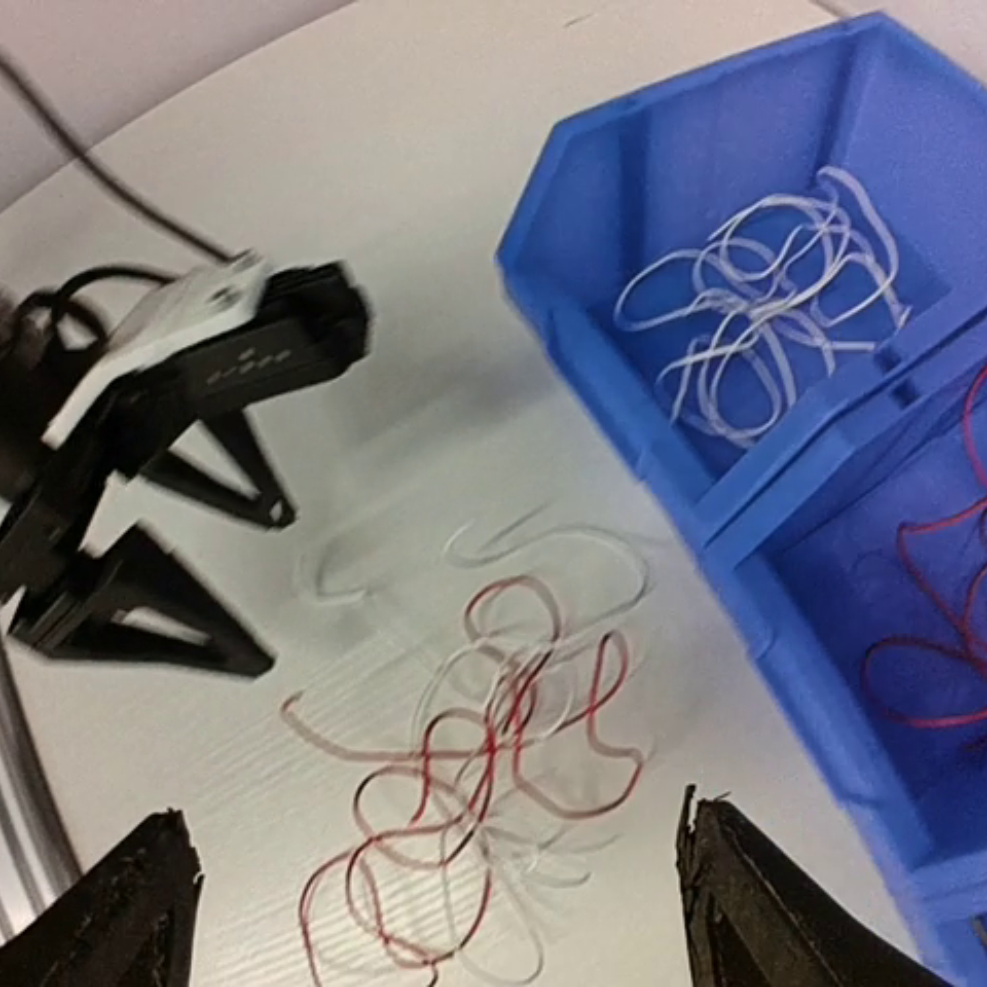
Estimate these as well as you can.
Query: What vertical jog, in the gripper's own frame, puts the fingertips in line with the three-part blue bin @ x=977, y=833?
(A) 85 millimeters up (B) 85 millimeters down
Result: B
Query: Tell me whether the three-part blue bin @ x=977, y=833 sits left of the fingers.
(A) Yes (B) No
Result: B
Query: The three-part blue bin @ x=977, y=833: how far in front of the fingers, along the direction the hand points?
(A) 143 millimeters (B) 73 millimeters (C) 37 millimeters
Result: C
